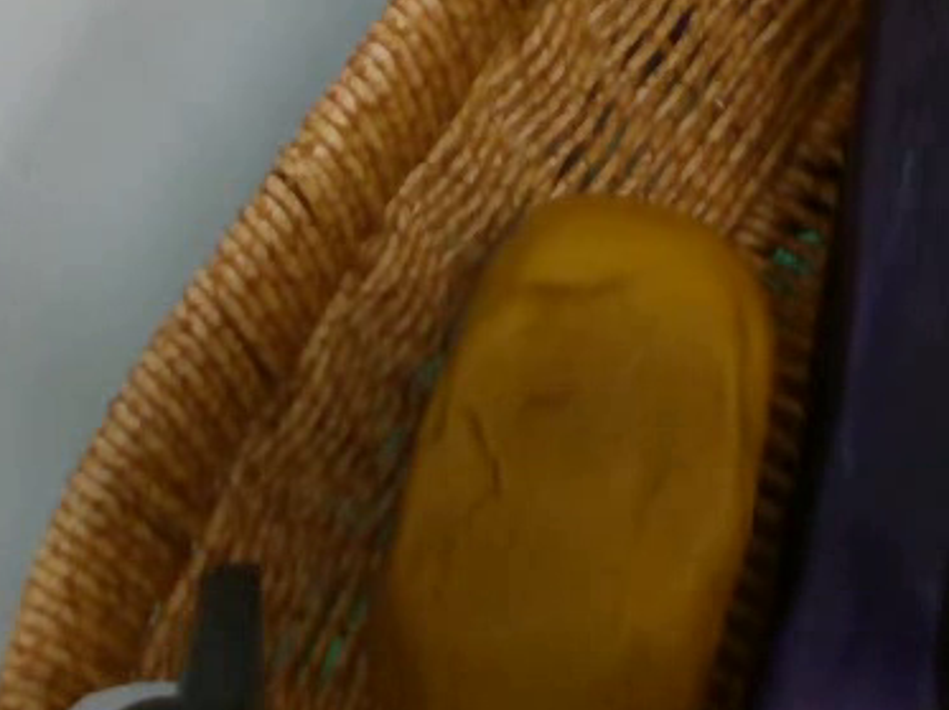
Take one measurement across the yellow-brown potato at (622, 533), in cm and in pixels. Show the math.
Physical size ~ 4.7 cm
Endpoints: (406, 478), (741, 564)
Apparent size = sqrt((741 - 406)**2 + (564 - 478)**2) = 346 px
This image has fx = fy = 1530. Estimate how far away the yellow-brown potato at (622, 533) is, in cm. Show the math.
Distance = focal length * physical size / apparent size = 1530 * 4.7 / 346 = 20.8 cm
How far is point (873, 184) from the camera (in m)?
0.231
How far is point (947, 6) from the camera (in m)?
0.232
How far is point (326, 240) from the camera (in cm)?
22.6
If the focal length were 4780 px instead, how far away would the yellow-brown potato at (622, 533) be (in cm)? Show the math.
Distance = focal length * physical size / apparent size = 4780 * 4.7 / 346 = 64.9 cm
